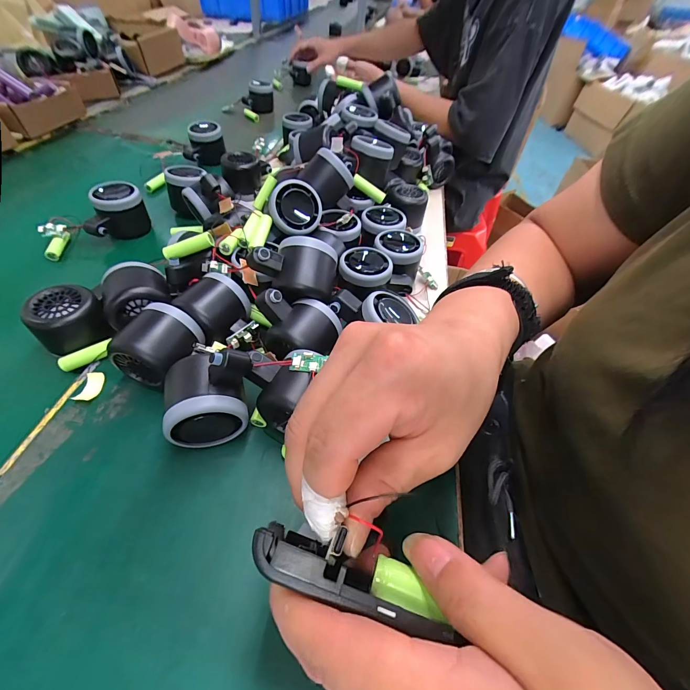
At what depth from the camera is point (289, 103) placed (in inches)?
35.77

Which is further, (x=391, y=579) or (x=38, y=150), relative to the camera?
(x=38, y=150)

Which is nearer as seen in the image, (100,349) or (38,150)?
(100,349)

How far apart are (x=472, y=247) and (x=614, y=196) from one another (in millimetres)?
995

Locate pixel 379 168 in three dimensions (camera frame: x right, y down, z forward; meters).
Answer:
(0.048, -0.243, 0.451)

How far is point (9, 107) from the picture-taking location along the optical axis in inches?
21.49

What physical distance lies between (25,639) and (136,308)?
234 mm

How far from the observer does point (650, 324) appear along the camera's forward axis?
0.157 meters

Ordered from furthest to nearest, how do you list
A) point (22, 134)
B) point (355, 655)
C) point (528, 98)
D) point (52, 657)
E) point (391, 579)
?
1. point (528, 98)
2. point (22, 134)
3. point (52, 657)
4. point (391, 579)
5. point (355, 655)

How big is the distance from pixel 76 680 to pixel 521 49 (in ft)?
3.317

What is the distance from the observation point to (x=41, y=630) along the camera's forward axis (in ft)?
0.615

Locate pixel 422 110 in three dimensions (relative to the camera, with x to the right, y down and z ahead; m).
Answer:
(0.197, -0.597, 0.835)

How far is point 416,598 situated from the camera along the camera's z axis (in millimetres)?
113

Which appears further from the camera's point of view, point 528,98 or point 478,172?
point 478,172

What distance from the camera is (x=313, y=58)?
97.3 centimetres

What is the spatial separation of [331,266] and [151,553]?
259mm

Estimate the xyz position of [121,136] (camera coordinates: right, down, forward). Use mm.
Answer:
(-443, -415, 650)

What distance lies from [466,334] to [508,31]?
2.751 feet

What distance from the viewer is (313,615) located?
0.097 m

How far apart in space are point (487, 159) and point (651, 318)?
2.596ft

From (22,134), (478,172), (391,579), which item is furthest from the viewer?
(478,172)

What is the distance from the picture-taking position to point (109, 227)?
0.432 metres

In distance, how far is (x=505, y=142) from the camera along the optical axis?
0.803 metres
